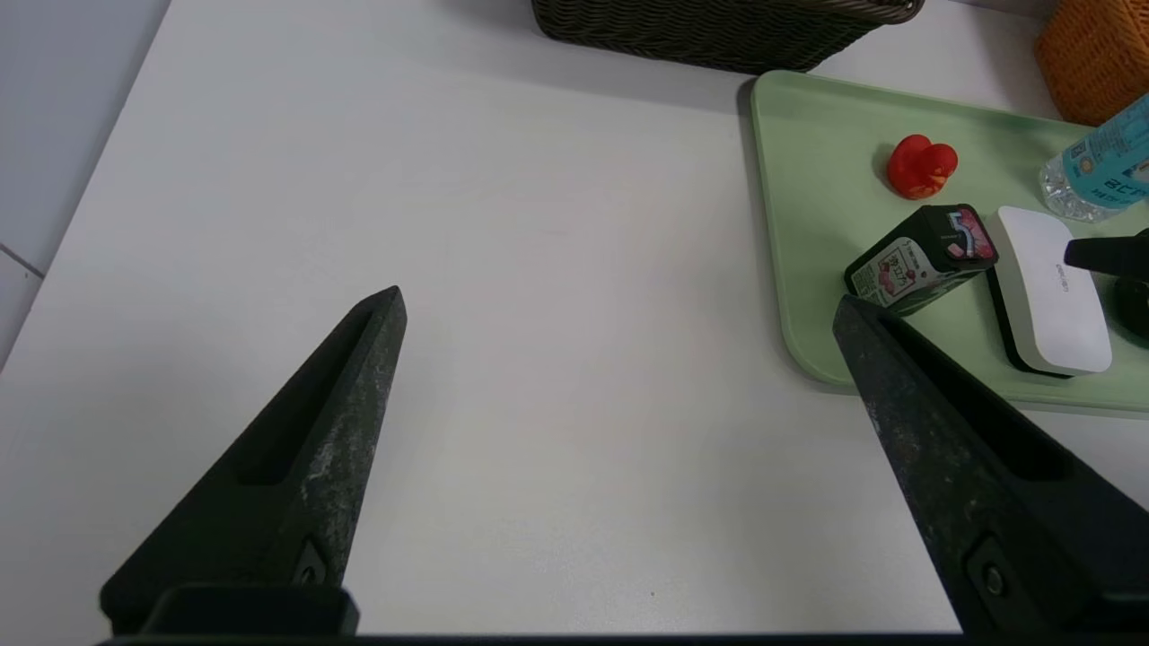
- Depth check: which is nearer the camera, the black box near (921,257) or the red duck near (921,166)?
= black box
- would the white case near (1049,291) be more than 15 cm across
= no
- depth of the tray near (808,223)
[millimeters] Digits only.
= 418
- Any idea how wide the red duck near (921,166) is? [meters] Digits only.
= 0.044
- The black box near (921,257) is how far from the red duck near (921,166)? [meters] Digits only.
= 0.130
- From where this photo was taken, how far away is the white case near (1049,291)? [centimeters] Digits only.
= 39.3
